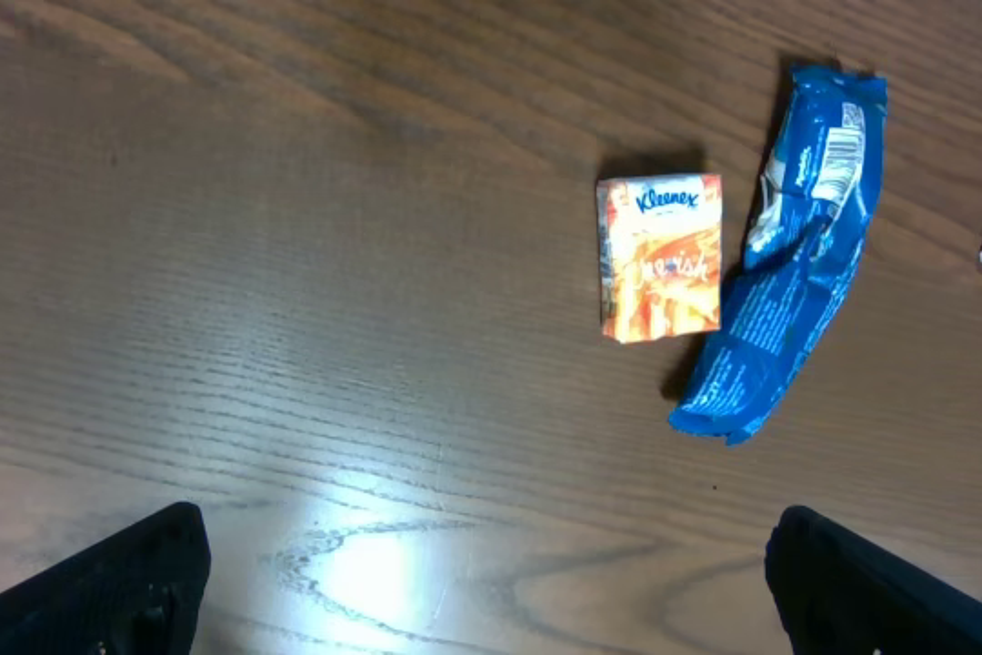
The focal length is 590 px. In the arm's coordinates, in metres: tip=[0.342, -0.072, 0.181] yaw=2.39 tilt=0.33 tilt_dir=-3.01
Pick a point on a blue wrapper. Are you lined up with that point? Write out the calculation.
Blue wrapper: pixel (790, 246)
Going straight down, the gripper lands at: (394, 321)
Error right in the image: about 0.189 m
Error up in the image: about 0.037 m
Image right, in the arm's axes = (cos(yaw), sin(yaw)) = (cos(2.39), sin(2.39)) = (-0.731, 0.683)
Image up, in the arm's axes = (-sin(yaw), cos(yaw)) = (-0.683, -0.731)
Move = error right * image right + error up * image up = 0.189 * (-0.731, 0.683) + 0.037 * (-0.683, -0.731) = (-0.163, 0.102) m
Target = tip + move = (0.342, -0.072) + (-0.163, 0.102) = (0.179, 0.030) m
Length of the move = sqrt((-0.163)^2 + 0.102^2) = 0.192 m
Lined up (within 0.02 m)? 0.192 >= 0.02, so no
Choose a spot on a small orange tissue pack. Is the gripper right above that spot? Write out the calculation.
Small orange tissue pack: pixel (662, 257)
Going straight down, the gripper lands at: (394, 321)
Error right in the image: about 0.119 m
Error up in the image: about 0.033 m
Image right, in the arm's axes = (cos(yaw), sin(yaw)) = (cos(2.39), sin(2.39)) = (-0.731, 0.683)
Image up, in the arm's axes = (-sin(yaw), cos(yaw)) = (-0.683, -0.731)
Move = error right * image right + error up * image up = 0.119 * (-0.731, 0.683) + 0.033 * (-0.683, -0.731) = (-0.110, 0.057) m
Target = tip + move = (0.342, -0.072) + (-0.110, 0.057) = (0.232, -0.015) m
Length of the move = sqrt((-0.110)^2 + 0.057^2) = 0.124 m
Lined up (within 0.02 m)? 0.124 >= 0.02, so no
